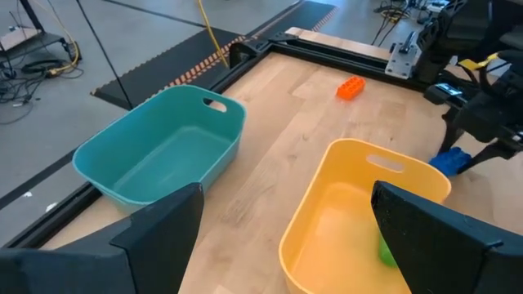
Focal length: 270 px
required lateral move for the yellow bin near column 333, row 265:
right
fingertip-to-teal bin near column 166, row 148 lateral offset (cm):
left by 16.8
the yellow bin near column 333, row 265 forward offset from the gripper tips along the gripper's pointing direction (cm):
14.5
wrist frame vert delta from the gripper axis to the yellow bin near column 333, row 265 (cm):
down by 17.4
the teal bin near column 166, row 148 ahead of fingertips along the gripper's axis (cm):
30.3
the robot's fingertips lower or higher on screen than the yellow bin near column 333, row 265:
higher
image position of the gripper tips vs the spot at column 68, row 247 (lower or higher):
higher
